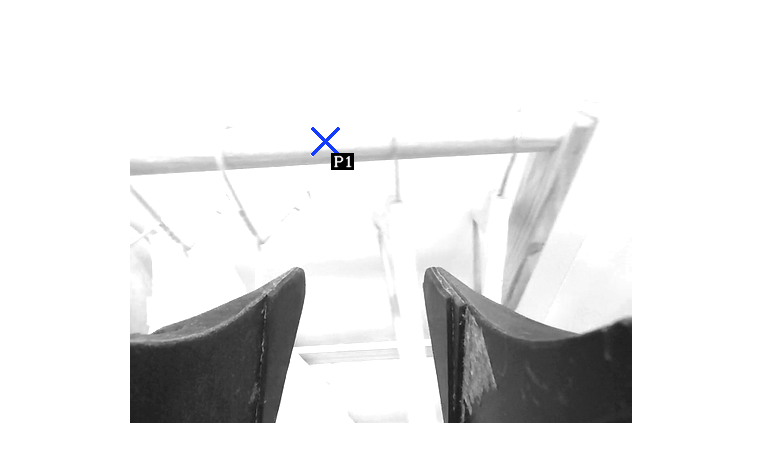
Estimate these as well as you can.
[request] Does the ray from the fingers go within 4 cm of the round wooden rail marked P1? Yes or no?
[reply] Yes
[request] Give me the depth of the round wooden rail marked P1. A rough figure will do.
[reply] Approximately 21 cm
